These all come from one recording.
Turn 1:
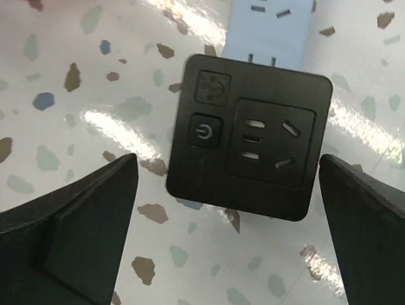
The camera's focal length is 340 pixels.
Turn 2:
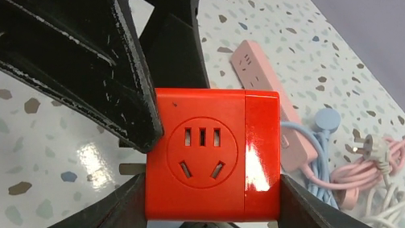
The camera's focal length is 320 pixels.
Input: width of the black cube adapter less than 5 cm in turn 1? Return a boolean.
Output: False
